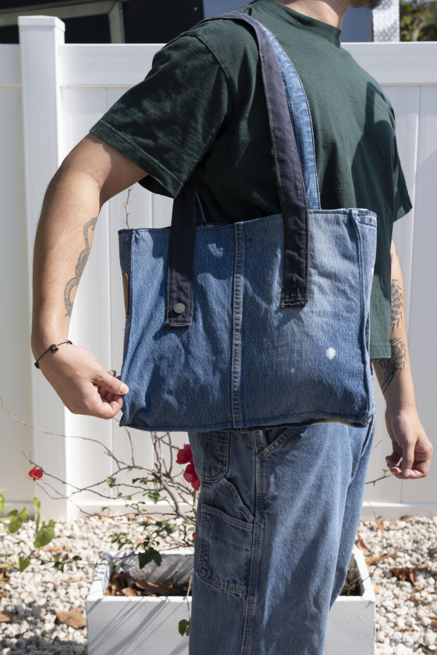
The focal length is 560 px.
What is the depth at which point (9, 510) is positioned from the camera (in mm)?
2801

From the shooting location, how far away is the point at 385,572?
8.16ft

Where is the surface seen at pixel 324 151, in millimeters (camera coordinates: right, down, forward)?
(187, -310, 993)

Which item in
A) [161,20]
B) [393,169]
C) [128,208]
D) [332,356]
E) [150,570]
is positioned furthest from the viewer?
[161,20]

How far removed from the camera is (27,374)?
8.91ft

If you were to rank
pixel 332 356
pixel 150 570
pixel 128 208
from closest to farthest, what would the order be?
pixel 332 356
pixel 150 570
pixel 128 208

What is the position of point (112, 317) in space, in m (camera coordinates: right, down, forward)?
(-0.51, -0.05, 2.68)

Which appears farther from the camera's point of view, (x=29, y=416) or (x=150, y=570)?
(x=29, y=416)

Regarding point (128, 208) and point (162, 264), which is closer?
point (162, 264)

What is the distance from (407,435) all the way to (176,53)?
3.17ft

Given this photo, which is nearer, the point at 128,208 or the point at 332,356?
the point at 332,356

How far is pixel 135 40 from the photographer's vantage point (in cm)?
545

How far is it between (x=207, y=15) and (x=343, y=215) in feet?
16.1

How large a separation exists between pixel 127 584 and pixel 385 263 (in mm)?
1541

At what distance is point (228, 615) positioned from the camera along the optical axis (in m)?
1.04

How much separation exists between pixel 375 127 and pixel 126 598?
1566mm

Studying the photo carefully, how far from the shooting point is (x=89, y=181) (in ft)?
3.10

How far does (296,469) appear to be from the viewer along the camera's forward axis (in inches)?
39.1

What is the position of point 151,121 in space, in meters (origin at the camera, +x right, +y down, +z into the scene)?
(-0.11, -0.34, 0.93)

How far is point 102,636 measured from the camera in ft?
5.98

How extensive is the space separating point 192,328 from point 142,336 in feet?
0.28

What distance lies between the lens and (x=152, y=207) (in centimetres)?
261

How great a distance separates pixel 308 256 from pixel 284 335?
0.44 ft
